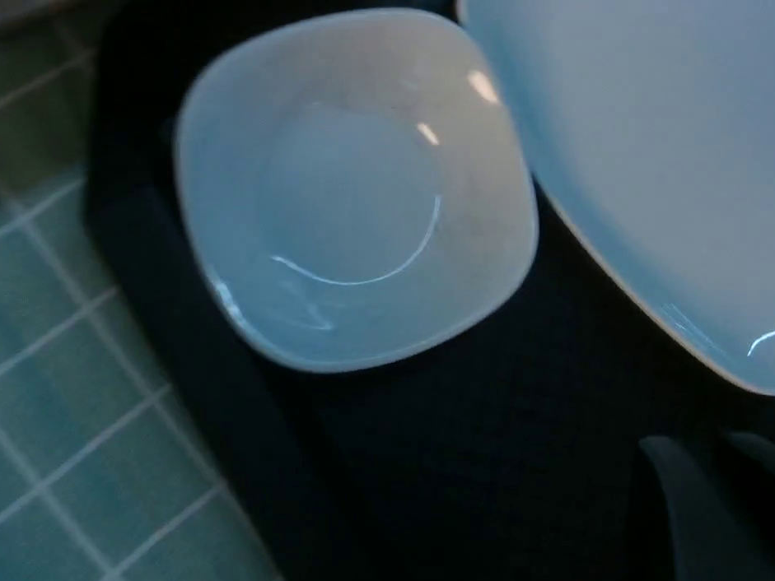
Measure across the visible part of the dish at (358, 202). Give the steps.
True size ≈ 12.4 cm
Opposite edges: (191, 243), (516, 135)
Size in pixels = √((516 − 191)² + (243 − 135)²) = 342 px
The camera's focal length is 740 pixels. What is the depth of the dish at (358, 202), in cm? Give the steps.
Depth = focal length × true size / size in pixels = 740 × 12.4 / 342 = 26.8 cm
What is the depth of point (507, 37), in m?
0.29
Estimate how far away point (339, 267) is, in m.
0.27
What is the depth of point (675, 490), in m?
0.10
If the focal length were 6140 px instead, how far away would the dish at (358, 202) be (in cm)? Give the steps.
Depth = focal length × true size / size in pixels = 6140 × 12.4 / 342 = 222.6 cm
